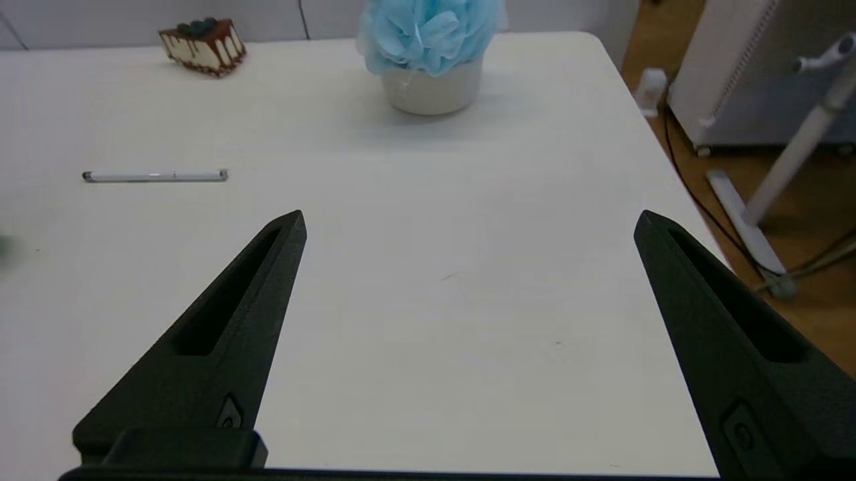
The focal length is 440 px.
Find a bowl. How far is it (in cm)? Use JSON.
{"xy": [432, 92], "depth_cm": 43.4}
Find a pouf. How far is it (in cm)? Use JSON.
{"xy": [428, 32], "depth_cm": 36.9}
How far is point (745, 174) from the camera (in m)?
1.554
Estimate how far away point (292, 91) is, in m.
0.522
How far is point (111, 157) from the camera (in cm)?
43.6
